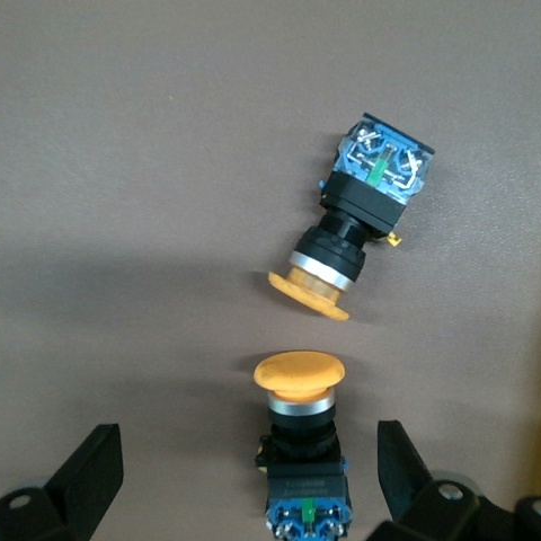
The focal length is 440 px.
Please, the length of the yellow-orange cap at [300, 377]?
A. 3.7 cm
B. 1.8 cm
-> A
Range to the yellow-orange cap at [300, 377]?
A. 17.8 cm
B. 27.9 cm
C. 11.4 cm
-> A
